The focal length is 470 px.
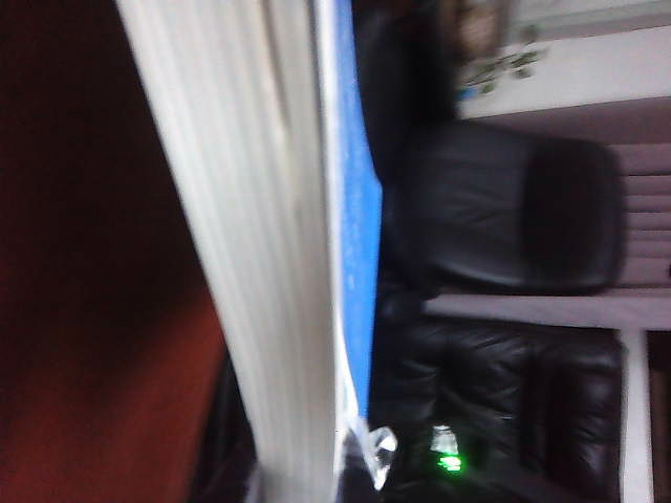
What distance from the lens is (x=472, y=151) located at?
4.458ft

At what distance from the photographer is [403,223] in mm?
1075

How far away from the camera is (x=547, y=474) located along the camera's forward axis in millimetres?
1176

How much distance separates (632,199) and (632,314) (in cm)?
30.1

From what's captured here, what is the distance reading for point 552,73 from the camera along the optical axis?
1.37 metres

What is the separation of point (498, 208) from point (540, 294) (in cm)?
25.8

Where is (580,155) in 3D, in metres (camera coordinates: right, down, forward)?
(0.629, -0.259, 1.277)

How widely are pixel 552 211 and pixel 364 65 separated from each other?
605 millimetres

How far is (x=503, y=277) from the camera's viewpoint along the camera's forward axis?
1193 mm

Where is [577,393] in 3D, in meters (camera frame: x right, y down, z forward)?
(0.566, 0.343, 1.163)

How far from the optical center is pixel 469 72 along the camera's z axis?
1464 mm

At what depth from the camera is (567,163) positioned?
1285 millimetres

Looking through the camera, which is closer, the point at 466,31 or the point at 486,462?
the point at 486,462

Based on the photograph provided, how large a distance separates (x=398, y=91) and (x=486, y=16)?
36.1cm

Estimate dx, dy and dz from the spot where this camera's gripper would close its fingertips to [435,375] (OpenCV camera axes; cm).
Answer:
(25.0, 28.7, 116.1)

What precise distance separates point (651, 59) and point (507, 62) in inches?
14.57

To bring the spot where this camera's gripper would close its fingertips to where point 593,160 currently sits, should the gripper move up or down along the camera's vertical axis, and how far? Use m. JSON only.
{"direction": "up", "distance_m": 0.279}

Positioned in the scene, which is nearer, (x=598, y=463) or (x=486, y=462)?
(x=486, y=462)

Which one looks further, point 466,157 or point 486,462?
point 466,157

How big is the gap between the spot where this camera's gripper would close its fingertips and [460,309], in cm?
118.7

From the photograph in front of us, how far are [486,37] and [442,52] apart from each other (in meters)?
0.23

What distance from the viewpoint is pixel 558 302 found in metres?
1.18

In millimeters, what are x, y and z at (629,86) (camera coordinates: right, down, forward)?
(765, -446, 1282)

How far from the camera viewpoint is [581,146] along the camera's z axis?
129.3cm
